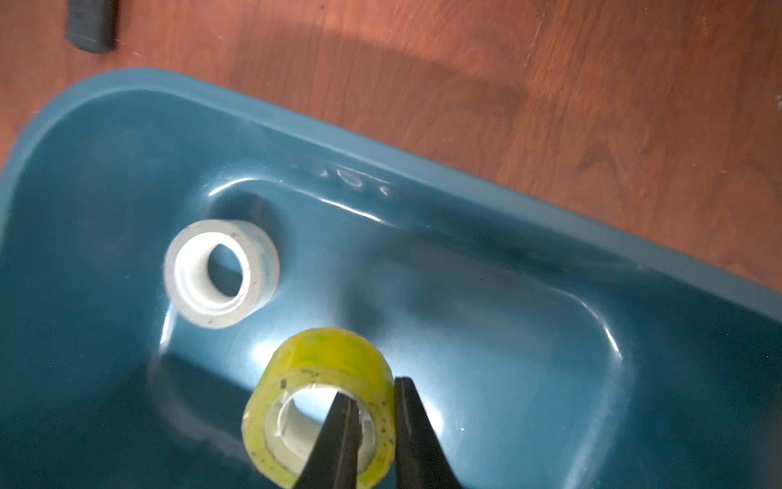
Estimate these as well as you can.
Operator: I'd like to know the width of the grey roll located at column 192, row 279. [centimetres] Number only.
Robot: 5.2
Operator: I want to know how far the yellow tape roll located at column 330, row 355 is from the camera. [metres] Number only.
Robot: 0.083
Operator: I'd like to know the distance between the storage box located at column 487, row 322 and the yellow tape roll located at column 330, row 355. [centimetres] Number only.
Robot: 8.1
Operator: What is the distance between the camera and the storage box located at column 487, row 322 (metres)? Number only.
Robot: 0.130
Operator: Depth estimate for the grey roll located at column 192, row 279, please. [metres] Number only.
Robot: 0.130
